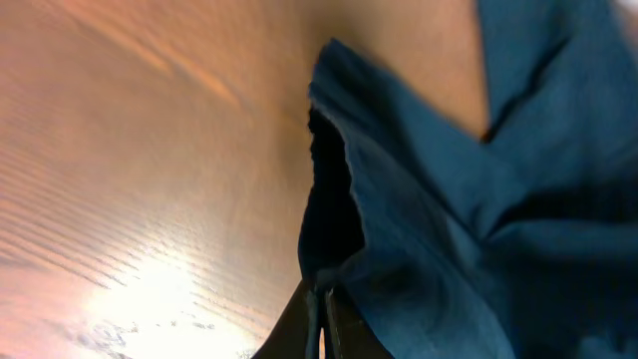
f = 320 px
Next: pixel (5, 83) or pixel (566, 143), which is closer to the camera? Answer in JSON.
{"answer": "pixel (5, 83)"}
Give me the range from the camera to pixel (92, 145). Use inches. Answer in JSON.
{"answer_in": 10.1}
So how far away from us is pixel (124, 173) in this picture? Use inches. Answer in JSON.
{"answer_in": 10.3}
